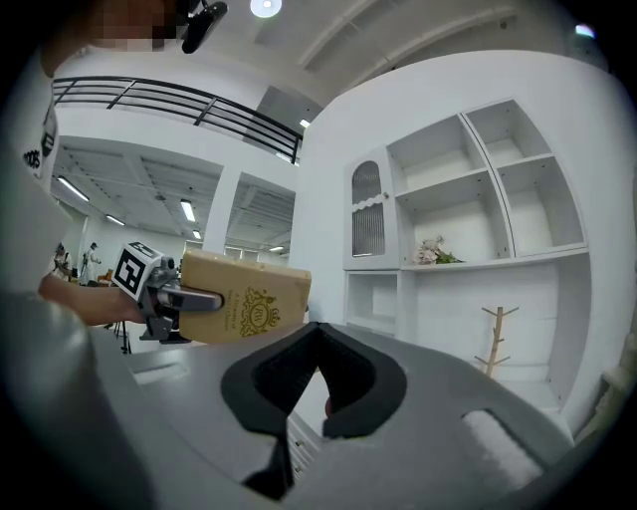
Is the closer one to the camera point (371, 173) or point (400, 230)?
point (400, 230)

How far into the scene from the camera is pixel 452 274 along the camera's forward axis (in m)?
0.553

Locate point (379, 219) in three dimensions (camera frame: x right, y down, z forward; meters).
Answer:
(0.267, -0.144, 0.631)

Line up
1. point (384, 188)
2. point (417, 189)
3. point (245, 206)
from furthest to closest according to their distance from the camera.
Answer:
1. point (245, 206)
2. point (384, 188)
3. point (417, 189)

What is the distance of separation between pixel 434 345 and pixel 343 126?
1.932 m

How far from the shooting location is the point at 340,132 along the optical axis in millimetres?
1316

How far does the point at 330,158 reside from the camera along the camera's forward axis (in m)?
1.398

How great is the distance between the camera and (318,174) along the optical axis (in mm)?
1552

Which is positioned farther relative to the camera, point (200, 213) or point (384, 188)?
point (200, 213)

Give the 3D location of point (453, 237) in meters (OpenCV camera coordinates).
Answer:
(0.620, -0.068, 0.559)

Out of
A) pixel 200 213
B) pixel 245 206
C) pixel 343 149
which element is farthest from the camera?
pixel 200 213

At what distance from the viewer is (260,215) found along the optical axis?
124.66 inches

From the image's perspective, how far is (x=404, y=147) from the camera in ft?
2.037

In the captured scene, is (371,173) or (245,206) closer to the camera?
(371,173)

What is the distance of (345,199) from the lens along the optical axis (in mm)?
811

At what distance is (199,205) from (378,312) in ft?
11.914

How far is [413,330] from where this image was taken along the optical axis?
620mm

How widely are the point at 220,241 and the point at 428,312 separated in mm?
1719

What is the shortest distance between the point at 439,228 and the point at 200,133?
235.0 centimetres

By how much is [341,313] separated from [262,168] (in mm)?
1814

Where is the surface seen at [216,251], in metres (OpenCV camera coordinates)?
(-1.004, -0.007, 1.302)

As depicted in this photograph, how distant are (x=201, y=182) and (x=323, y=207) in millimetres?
2047

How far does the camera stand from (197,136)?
1152 mm
